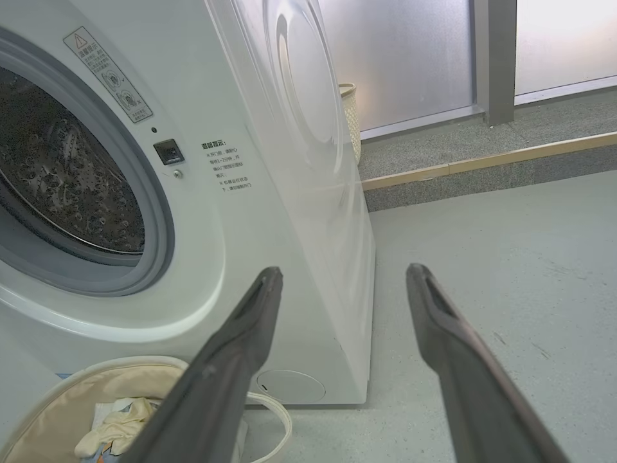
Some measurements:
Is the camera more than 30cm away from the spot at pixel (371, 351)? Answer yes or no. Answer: yes
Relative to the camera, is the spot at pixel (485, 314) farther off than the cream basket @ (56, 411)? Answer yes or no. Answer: yes
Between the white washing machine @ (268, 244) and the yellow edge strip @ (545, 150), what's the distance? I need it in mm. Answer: 888
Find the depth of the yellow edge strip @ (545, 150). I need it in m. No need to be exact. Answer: 0.82
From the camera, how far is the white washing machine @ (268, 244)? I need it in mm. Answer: 336
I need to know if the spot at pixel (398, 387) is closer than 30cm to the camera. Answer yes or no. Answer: no
